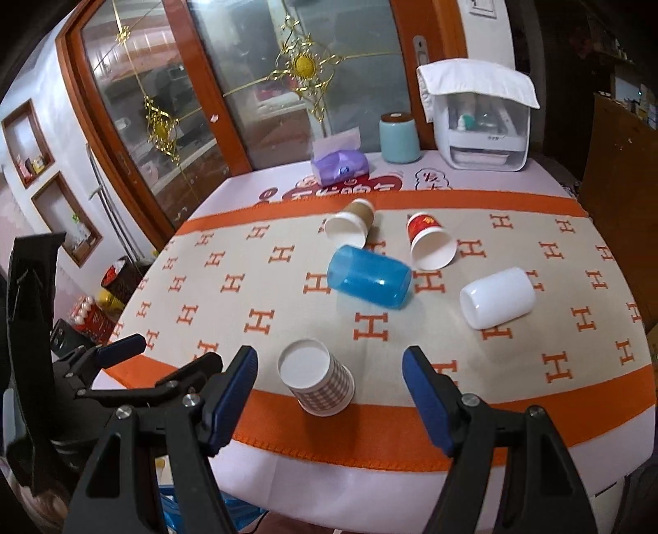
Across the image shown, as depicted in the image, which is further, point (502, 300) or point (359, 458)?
point (502, 300)

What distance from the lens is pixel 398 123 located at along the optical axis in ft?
1.766

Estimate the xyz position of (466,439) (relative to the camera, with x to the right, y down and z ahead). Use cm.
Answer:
(4.4, 5.0, 6.0)

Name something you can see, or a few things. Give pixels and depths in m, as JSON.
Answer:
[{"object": "blue cup", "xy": [370, 281], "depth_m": 0.326}, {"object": "white appliance", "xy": [481, 132], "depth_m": 0.448}, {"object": "pale green canister", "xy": [399, 138], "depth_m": 0.568}, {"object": "checked paper cup", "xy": [319, 382], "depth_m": 0.213}, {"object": "tissue pack", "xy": [339, 164], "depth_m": 0.589}, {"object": "brown-sleeved cup", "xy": [350, 228], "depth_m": 0.413}]

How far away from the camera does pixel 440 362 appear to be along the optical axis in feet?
0.903

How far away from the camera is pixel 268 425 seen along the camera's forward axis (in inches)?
10.64

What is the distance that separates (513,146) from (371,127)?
446 mm

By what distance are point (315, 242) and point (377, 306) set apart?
191 millimetres

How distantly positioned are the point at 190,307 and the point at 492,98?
32.40 inches

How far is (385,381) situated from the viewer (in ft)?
0.915

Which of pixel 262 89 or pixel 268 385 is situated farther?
pixel 262 89

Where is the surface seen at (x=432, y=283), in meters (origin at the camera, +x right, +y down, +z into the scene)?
(0.153, 0.001, 0.354)

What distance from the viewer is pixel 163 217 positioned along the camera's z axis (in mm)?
1174

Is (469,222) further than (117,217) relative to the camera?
No

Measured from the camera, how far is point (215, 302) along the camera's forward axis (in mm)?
433

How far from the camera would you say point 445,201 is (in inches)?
18.73

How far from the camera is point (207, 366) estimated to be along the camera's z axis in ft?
0.476

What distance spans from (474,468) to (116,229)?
172.7 centimetres
